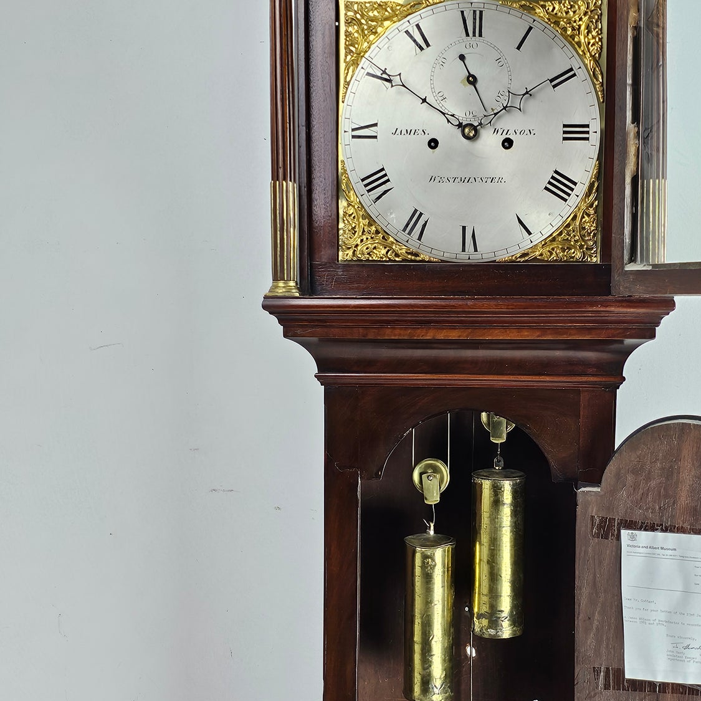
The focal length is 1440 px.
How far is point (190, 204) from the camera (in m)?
2.085
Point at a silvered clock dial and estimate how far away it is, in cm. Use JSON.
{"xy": [471, 131], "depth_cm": 167.3}
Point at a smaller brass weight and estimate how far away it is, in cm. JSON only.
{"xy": [427, 600], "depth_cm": 176.4}
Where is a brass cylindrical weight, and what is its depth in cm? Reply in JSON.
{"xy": [497, 552], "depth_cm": 175.7}
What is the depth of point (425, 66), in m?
1.672
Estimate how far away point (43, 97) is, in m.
2.075
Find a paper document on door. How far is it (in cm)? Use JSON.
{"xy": [681, 609], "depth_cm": 164.3}
